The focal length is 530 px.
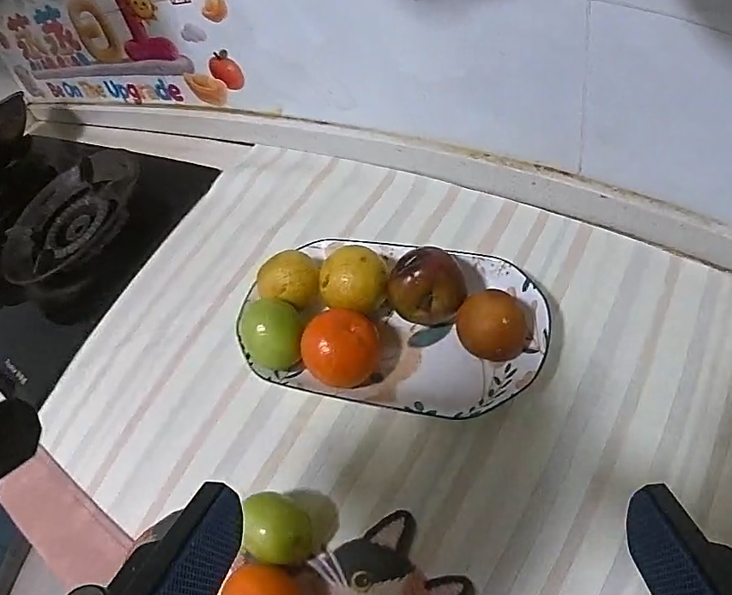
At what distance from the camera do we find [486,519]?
1.171 feet

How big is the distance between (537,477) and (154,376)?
0.38m

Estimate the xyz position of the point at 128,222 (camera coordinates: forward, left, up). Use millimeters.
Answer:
(675, 328, 106)

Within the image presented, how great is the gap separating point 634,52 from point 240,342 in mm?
407

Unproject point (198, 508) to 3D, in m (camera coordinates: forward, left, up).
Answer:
(0.098, 0.035, -0.042)

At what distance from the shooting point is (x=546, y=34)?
373 mm

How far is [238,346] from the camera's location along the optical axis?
0.51 m

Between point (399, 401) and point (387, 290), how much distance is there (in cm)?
9.2

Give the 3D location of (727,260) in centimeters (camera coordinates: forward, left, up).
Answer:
(41.6, -33.6, 4.2)

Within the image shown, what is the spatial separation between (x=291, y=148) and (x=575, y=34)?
40.5 centimetres

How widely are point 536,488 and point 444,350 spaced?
0.14 m

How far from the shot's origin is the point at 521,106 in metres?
0.45

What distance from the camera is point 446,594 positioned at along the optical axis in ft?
1.09

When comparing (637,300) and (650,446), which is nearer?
(650,446)

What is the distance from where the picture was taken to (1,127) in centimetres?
73.7

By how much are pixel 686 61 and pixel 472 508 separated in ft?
1.23

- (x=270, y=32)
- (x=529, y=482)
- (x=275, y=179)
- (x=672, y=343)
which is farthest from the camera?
(x=275, y=179)

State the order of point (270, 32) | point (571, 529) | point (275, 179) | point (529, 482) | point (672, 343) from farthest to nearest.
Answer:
point (275, 179)
point (270, 32)
point (672, 343)
point (529, 482)
point (571, 529)

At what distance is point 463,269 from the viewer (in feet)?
1.53

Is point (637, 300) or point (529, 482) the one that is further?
point (637, 300)

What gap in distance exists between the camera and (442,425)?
41.0 centimetres

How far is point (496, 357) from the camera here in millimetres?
401

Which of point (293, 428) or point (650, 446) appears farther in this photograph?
point (293, 428)
